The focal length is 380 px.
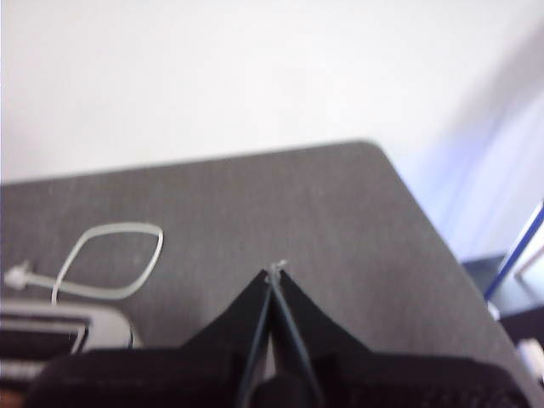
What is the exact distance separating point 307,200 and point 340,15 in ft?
1.160

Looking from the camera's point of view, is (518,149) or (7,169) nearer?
(7,169)

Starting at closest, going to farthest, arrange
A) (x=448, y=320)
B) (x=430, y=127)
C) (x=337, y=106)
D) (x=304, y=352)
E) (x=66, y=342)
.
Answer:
(x=304, y=352)
(x=66, y=342)
(x=448, y=320)
(x=337, y=106)
(x=430, y=127)

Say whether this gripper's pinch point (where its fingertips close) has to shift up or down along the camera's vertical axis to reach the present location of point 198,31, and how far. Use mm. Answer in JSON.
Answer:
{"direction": "up", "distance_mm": 331}

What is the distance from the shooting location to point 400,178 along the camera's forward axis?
2.763ft

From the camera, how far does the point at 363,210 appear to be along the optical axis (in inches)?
30.38

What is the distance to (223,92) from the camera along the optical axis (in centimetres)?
77.5

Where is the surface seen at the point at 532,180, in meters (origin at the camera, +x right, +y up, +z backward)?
(0.784, 0.069, -1.190)

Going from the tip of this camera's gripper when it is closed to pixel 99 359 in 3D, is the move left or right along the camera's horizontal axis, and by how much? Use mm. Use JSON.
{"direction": "left", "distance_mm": 26}

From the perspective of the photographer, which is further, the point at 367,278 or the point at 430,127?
the point at 430,127

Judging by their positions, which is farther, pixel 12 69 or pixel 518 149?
pixel 518 149

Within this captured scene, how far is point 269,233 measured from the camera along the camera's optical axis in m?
0.728

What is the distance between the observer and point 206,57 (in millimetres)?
718

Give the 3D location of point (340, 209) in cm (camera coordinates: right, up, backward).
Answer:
(12.5, -1.4, -77.3)

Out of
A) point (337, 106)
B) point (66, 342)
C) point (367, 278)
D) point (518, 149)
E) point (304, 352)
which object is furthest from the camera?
point (518, 149)

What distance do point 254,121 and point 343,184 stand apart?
0.239 m

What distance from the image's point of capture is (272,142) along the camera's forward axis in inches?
34.98

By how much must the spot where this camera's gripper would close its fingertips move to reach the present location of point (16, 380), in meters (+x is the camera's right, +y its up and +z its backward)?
(-0.254, -0.147, -0.236)

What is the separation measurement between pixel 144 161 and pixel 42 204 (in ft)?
0.711

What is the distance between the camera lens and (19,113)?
0.729 meters

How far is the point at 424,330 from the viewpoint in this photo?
1.944 ft

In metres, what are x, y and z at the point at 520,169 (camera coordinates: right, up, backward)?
(0.715, 0.099, -1.140)

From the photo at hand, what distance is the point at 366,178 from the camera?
2.769ft

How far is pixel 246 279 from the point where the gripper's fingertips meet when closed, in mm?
535

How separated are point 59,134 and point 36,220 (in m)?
0.176

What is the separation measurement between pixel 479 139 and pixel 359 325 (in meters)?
0.684

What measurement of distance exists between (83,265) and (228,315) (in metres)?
0.670
